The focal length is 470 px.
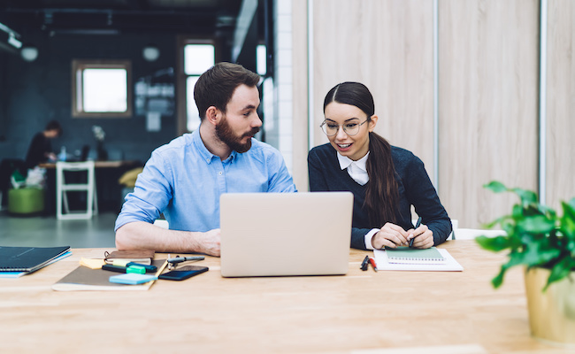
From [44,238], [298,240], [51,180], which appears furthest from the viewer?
[51,180]

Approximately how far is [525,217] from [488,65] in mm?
2646

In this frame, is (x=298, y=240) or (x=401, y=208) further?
(x=401, y=208)

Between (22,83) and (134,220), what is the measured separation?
8968 mm

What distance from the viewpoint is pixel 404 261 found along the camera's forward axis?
147 cm

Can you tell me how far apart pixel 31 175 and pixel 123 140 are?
2058 mm

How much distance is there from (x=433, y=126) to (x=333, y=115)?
144 cm

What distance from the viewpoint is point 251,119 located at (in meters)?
2.00

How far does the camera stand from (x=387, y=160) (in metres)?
2.04

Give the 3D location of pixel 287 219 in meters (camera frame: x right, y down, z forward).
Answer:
(0.00, 0.11, 1.24)

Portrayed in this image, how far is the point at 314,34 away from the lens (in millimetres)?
3094

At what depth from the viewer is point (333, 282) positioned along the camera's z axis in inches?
50.1

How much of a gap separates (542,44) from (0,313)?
3.37m

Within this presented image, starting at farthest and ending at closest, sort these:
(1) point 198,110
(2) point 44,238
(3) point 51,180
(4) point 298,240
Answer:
(3) point 51,180, (2) point 44,238, (1) point 198,110, (4) point 298,240

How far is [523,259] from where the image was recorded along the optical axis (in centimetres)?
80

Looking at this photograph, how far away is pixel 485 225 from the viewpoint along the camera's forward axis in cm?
84

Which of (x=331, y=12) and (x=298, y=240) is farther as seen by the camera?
(x=331, y=12)

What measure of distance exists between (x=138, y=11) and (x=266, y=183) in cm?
736

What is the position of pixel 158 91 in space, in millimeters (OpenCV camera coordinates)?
(-2554, -1694, 9391)

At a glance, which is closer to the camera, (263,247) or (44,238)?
(263,247)

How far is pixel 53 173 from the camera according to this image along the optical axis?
7.69m

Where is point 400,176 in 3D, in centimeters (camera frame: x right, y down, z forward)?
(50, 0, 208)

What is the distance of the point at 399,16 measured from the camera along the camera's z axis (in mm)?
3133
